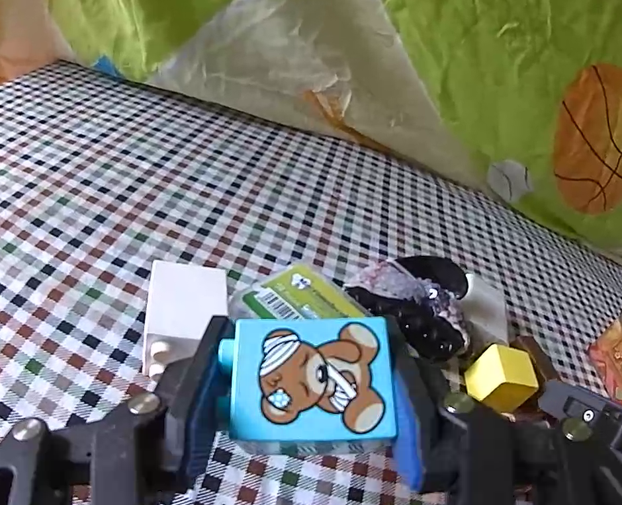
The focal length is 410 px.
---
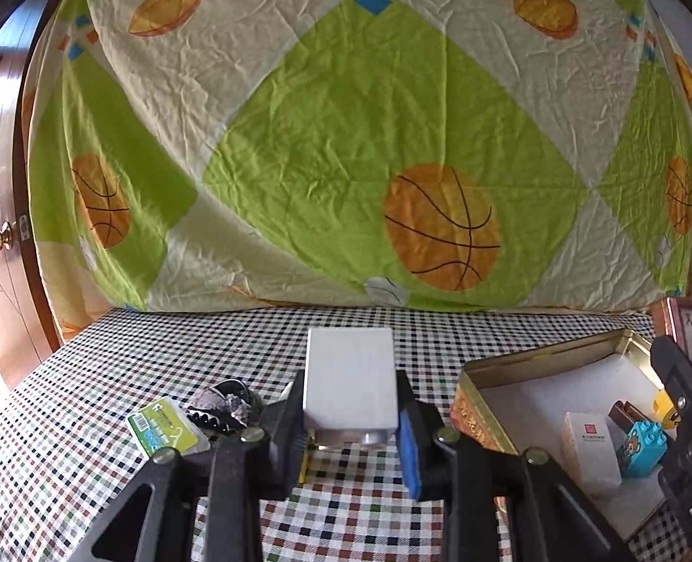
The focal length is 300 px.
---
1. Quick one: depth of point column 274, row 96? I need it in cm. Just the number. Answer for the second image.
30
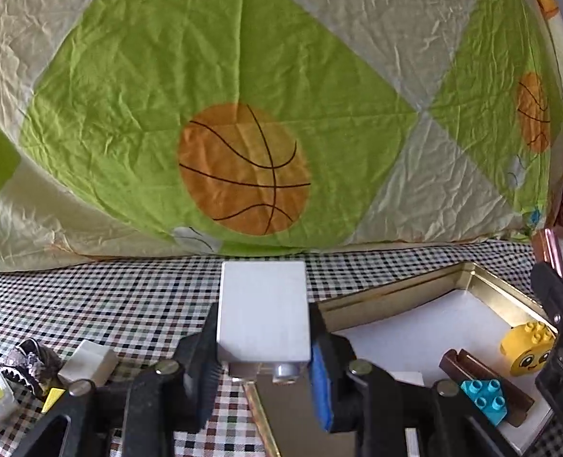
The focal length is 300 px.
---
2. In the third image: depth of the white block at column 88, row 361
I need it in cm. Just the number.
19
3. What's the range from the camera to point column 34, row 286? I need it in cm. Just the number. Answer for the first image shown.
16
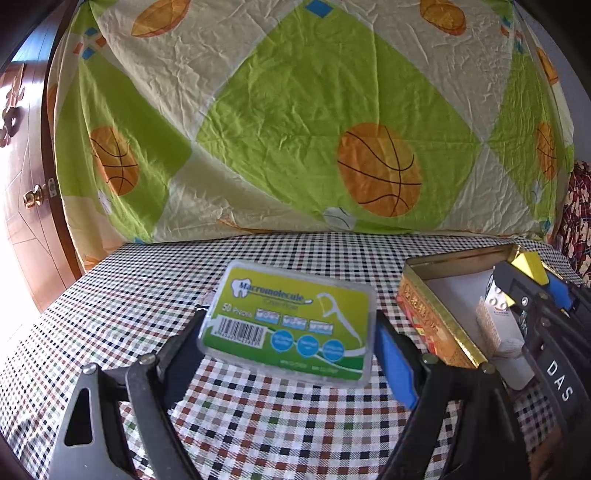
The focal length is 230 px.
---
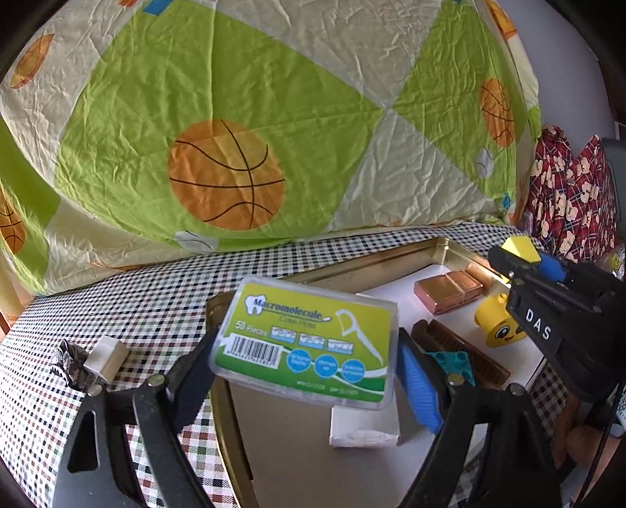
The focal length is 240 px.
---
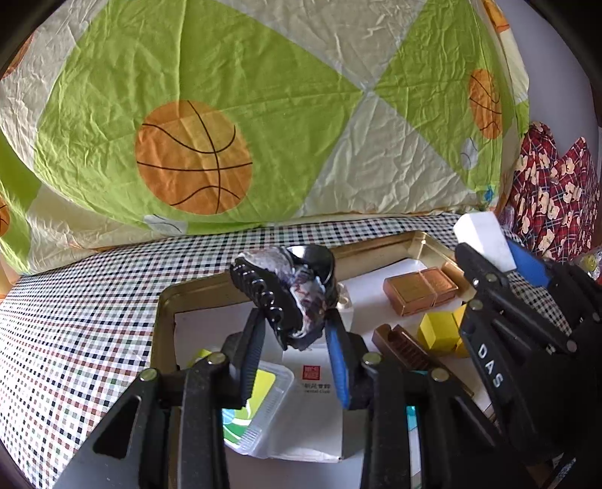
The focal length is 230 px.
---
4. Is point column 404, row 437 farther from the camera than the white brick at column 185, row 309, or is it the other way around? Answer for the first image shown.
white brick at column 185, row 309
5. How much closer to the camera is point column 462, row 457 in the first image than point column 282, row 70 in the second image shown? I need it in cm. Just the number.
22
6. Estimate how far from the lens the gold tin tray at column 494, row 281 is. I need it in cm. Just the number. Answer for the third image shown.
27
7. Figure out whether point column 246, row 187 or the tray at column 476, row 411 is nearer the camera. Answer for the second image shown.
tray at column 476, row 411
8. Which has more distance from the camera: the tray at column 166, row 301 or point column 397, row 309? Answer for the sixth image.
point column 397, row 309
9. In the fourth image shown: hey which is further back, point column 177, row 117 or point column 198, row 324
point column 177, row 117
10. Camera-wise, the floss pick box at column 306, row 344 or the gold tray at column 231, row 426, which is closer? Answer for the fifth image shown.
floss pick box
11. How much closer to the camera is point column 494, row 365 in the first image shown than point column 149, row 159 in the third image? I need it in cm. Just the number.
12
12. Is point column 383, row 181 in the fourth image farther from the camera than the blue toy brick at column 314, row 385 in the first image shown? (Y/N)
Y.
